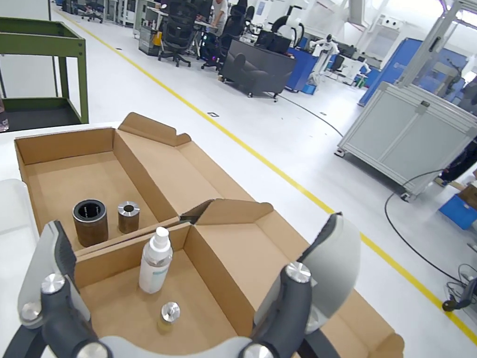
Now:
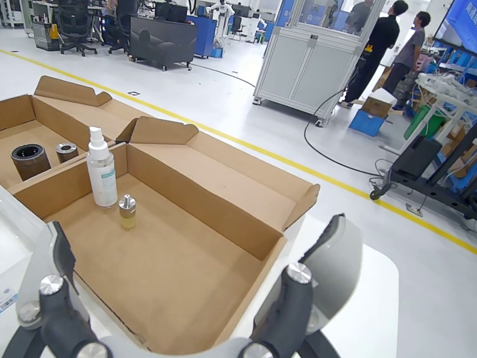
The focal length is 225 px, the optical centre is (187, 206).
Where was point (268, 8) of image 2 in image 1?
[376, 53]
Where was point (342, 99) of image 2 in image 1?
[438, 175]
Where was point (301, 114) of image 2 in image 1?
[387, 181]
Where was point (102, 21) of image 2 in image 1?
[204, 37]
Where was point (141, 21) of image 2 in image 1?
[241, 45]
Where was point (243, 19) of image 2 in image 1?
[345, 59]
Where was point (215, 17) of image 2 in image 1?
[316, 53]
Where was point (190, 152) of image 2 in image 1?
[258, 236]
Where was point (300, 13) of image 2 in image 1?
[415, 75]
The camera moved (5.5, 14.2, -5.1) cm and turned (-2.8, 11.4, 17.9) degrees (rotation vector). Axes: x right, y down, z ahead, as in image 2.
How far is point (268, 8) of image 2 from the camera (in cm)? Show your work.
Match in image 1: (376, 53)
Lens distortion: too large to triangulate
Depth ≈ 612.7 cm
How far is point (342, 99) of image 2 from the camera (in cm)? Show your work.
Match in image 1: (438, 175)
Lens distortion: too large to triangulate
Depth ≈ 323.4 cm
